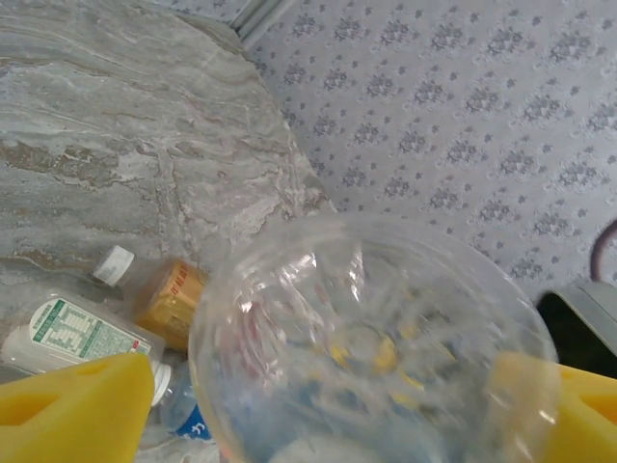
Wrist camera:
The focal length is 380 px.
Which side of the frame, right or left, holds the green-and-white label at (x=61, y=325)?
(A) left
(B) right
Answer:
A
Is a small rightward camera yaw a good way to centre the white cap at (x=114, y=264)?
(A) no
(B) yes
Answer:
A
